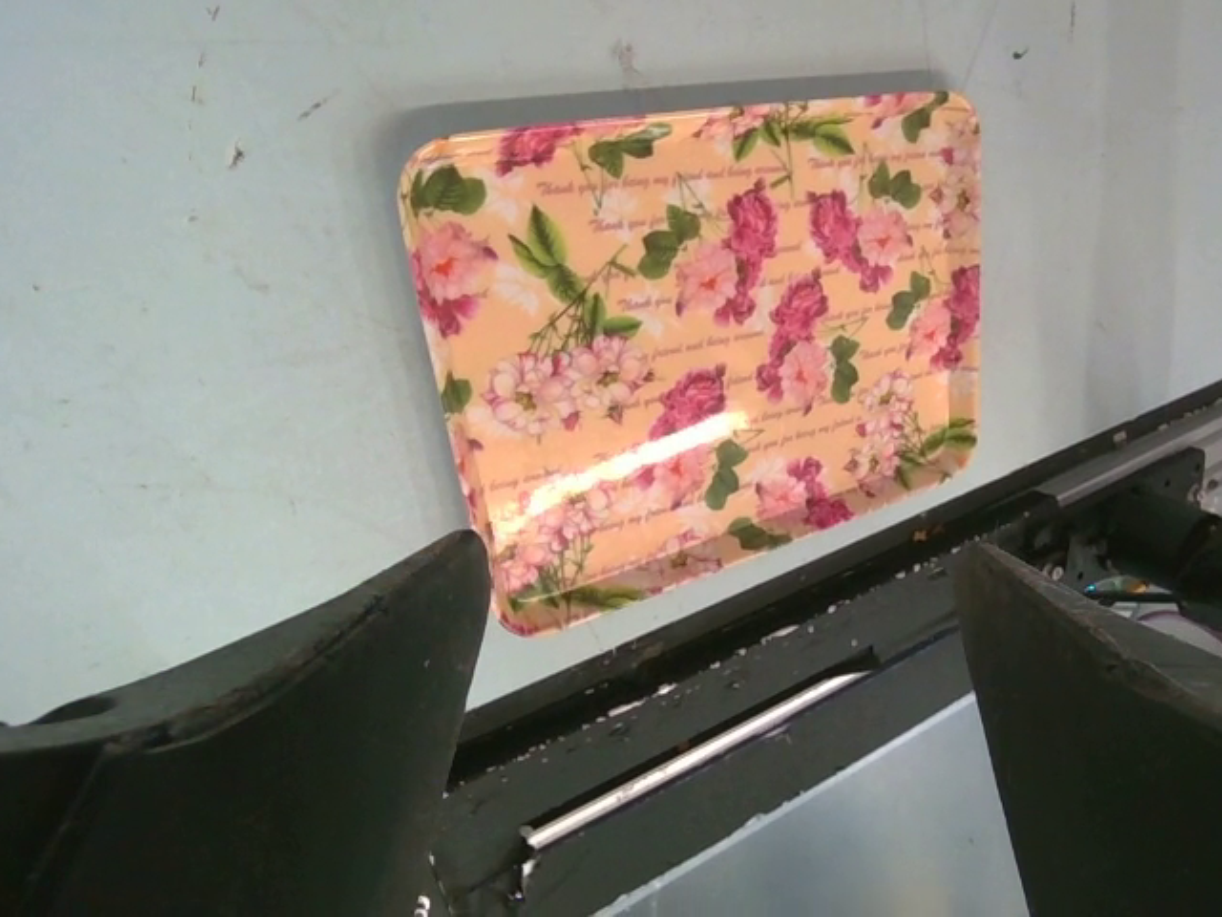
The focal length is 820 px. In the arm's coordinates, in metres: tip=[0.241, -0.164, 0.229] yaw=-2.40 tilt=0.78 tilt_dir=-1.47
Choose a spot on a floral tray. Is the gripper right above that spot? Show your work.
Floral tray: pixel (695, 272)
Where the gripper would land: (447, 377)
Offset right in the picture ≈ 0.116 m
Offset up in the picture ≈ 0.036 m
Picture right, in the arm's axes = (cos(yaw), sin(yaw)) = (cos(-2.40), sin(-2.40)) = (-0.737, -0.675)
Picture up, in the arm's axes = (-sin(yaw), cos(yaw)) = (0.675, -0.737)
Move = offset right × picture right + offset up × picture up = 0.116 × (-0.737, -0.675) + 0.036 × (0.675, -0.737) = (-0.061, -0.105) m
New position = tip + move = (0.241, -0.164) + (-0.061, -0.105) = (0.180, -0.269) m
Distance to move = √((-0.061)² + (-0.105)²) = 0.121 m
Lined up (within 0.02 m)? 0.121 ≥ 0.02, so no
